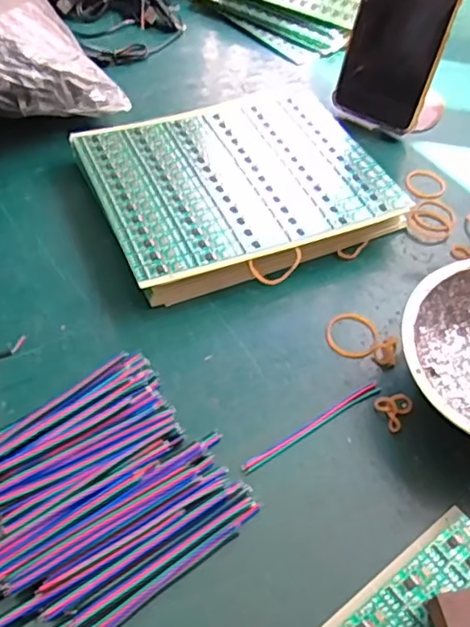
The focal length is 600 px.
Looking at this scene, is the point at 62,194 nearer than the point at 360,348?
No

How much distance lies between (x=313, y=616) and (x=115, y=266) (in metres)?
0.243

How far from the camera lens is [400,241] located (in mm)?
436

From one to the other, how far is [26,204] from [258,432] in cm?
24.2

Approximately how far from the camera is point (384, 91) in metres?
0.501

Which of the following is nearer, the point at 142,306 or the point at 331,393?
the point at 331,393

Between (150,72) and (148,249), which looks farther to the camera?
(150,72)

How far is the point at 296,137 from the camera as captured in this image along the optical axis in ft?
1.514

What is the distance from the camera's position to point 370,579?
0.278 m

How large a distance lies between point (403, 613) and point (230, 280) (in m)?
0.212

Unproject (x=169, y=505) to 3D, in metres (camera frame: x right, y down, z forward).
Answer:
(-0.032, 0.094, 0.291)

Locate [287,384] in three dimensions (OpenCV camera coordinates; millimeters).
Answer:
(31, 42, 349)

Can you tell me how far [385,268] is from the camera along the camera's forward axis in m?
0.415

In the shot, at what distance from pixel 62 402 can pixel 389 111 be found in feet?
1.185

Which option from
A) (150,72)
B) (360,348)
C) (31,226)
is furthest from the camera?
(150,72)

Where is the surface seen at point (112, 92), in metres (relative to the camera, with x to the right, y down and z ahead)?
(-0.097, -0.176, 0.483)

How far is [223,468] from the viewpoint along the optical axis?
0.306 metres

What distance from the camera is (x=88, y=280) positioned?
15.31 inches

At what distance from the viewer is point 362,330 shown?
0.375m

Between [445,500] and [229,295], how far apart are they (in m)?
0.179

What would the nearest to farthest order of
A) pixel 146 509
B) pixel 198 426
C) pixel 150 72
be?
pixel 146 509, pixel 198 426, pixel 150 72

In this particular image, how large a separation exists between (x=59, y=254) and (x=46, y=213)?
4.5 cm

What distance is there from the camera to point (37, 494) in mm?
295
